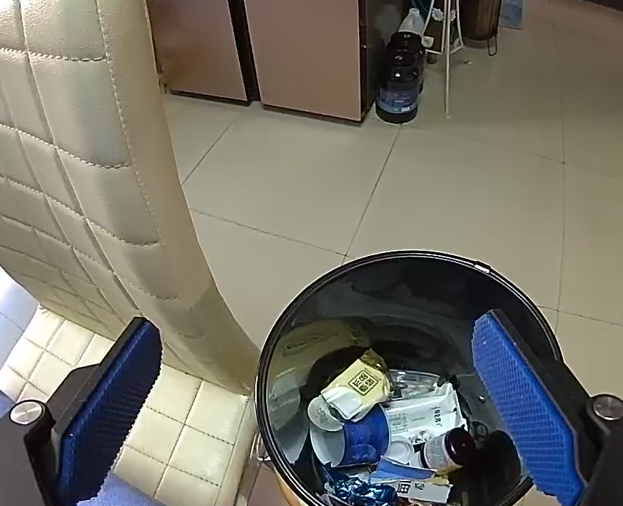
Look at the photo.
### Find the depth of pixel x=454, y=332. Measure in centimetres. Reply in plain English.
The distance between the lens and pixel x=454, y=332 is 42.5 cm.

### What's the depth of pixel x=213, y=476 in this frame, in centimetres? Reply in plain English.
From the lens, pixel x=213, y=476 is about 48.7 cm away.

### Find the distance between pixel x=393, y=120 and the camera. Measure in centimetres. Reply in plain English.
Looking through the camera, pixel x=393, y=120 is about 150.9 cm away.

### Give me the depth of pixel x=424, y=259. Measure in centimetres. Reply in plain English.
The range from the camera to pixel x=424, y=259 is 35.4 cm.

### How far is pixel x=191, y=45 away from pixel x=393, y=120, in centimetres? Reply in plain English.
The distance of pixel x=191, y=45 from pixel x=393, y=120 is about 78.1 cm.

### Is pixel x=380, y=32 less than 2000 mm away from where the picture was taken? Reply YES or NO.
YES

